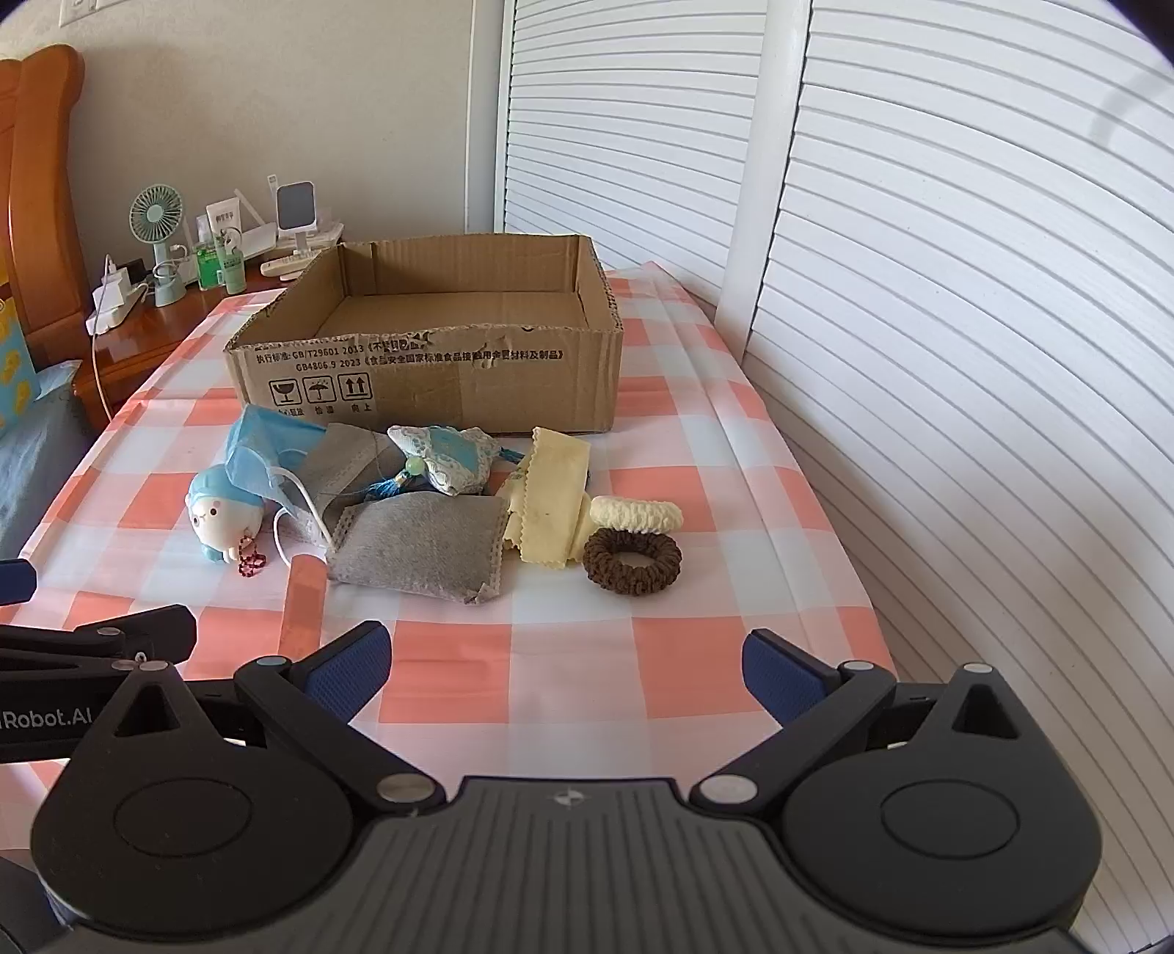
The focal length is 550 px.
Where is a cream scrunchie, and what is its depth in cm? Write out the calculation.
Location: (636, 511)
Endpoints: (588, 510), (683, 520)
Apparent size = sqrt((683 - 588)**2 + (520 - 510)**2) = 96 px
True size ~ 4.9 cm
Depth = focal length * true size / apparent size = 550 * 4.9 / 96 = 28.1 cm
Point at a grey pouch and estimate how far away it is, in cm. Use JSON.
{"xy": [427, 545], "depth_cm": 26.2}
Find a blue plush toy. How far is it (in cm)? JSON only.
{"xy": [221, 519], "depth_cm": 24.9}
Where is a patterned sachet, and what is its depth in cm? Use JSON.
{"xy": [442, 458], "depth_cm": 27.2}
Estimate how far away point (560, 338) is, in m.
0.311
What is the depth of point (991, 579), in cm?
32.1
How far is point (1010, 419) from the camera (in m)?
0.282
